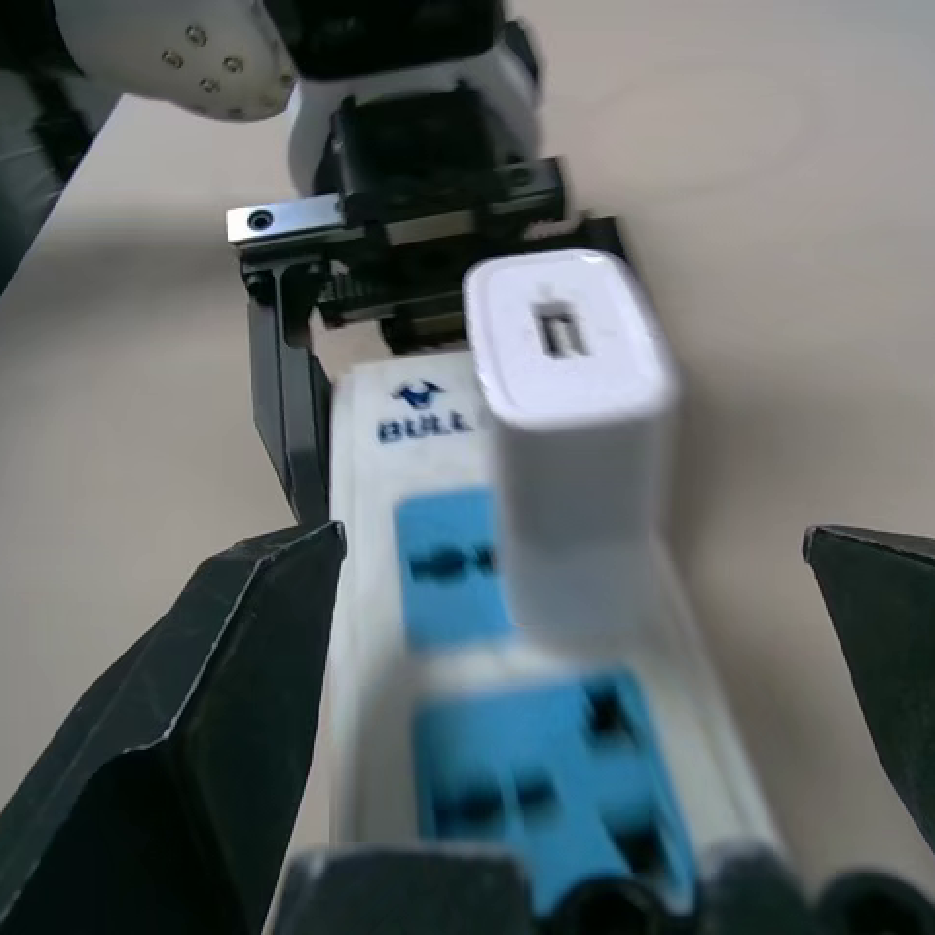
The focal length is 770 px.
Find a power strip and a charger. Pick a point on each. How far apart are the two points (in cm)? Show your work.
Power strip: pixel (460, 715), depth ~ 11.1 cm
Charger: pixel (565, 336), depth ~ 10.4 cm
Difference across the image ~ 5.6 cm
Depth difference = 11.1 - 10.4 = 0.7 cm
Total distance = sqrt(difference across the image**2 + depth difference**2) = sqrt(5.6**2 + 0.7**2) = 5.6 cm
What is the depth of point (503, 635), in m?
0.120
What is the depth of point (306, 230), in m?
0.174
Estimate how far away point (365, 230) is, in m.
0.175
